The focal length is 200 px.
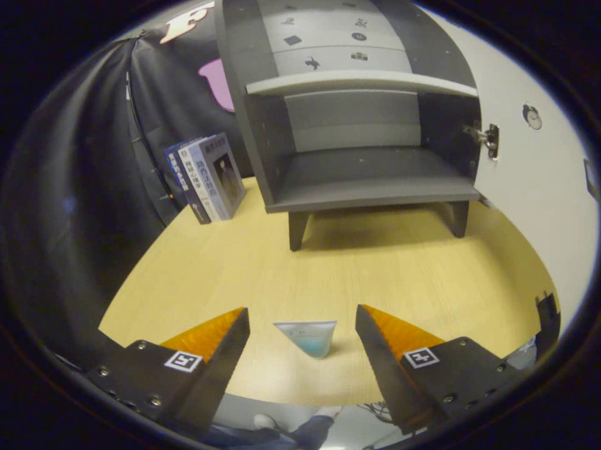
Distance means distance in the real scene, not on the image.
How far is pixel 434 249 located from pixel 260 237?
0.381 m

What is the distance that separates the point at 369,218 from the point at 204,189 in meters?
0.419

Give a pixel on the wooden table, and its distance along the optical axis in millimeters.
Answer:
[274, 269], 382 millimeters

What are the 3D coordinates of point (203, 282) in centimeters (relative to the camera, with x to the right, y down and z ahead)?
(-20.6, 13.6, 38.2)

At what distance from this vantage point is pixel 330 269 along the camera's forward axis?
14.00 inches

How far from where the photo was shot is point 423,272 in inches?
11.98

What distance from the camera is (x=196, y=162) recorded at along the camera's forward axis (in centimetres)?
42.8

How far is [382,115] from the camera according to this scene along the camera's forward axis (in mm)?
461

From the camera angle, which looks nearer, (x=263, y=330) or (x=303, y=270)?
(x=263, y=330)

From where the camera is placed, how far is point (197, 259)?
453 mm

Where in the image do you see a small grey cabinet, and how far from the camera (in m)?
[349,156], 0.474 m

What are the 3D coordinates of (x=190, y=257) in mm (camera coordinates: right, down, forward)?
(-282, 91, 464)

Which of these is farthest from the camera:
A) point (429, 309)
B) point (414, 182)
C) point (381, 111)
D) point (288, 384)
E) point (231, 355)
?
point (381, 111)

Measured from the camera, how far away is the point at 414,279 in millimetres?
298

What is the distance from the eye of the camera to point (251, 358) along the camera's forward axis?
0.229 meters

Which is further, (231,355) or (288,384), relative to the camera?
(288,384)

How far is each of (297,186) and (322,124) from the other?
27.5 cm

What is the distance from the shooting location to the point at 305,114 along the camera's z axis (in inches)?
19.13

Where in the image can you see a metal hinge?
(487, 137)

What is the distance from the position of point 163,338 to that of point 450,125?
2.535 feet
